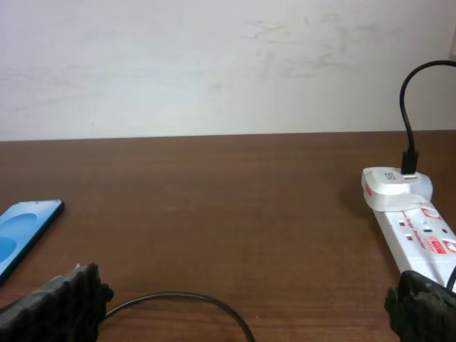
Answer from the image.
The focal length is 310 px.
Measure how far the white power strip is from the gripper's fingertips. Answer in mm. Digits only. 273
